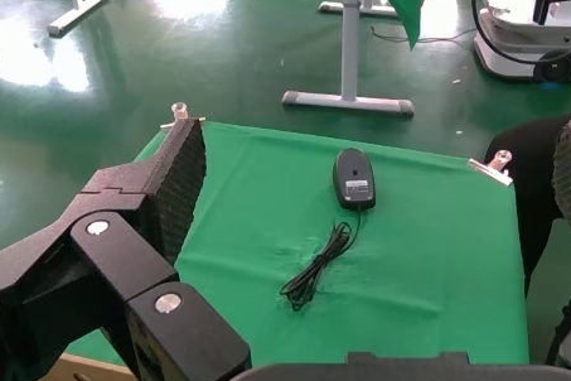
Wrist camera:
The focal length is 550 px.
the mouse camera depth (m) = 0.848
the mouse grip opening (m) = 0.062
